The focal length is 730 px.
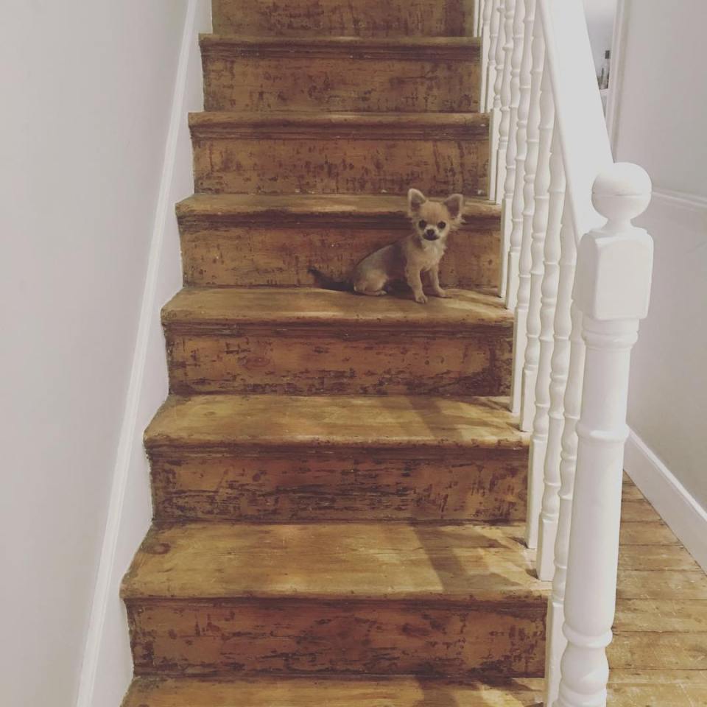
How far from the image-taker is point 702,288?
214cm

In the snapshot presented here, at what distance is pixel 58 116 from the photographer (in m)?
1.21

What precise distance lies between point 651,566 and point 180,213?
1630mm

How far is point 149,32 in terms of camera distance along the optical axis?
5.96 ft

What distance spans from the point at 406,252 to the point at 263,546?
0.86 metres

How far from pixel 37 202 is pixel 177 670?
0.98 meters

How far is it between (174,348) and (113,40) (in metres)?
0.71

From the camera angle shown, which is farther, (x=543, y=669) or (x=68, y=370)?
(x=543, y=669)

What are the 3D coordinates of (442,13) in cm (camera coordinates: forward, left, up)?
(250, -31, 117)

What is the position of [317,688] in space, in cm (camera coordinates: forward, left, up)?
(148, 7, -68)

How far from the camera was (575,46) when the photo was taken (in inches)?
50.7

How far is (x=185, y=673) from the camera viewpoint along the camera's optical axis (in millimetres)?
1515

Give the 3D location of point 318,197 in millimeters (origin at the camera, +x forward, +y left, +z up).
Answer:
(2148, 103, 459)

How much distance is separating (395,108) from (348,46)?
0.24 m

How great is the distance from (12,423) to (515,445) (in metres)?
1.02

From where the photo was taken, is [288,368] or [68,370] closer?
[68,370]

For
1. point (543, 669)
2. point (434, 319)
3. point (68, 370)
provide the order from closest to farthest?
1. point (68, 370)
2. point (543, 669)
3. point (434, 319)

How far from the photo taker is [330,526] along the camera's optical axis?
1.67 m

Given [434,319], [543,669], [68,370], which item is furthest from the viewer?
[434,319]

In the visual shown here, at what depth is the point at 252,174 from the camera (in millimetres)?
2205

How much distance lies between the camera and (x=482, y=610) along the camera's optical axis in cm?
146

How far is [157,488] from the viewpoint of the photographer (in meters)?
1.67

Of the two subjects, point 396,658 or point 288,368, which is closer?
point 396,658
